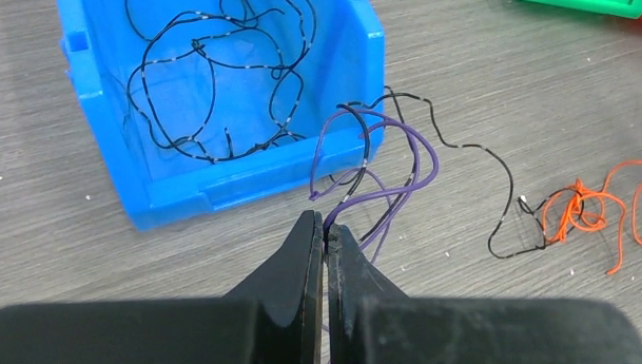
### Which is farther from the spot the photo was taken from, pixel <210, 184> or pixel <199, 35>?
pixel <199, 35>

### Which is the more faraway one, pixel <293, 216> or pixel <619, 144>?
pixel <619, 144>

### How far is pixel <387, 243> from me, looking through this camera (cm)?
approximately 31.2 cm

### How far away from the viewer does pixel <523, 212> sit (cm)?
approximately 33.7 cm

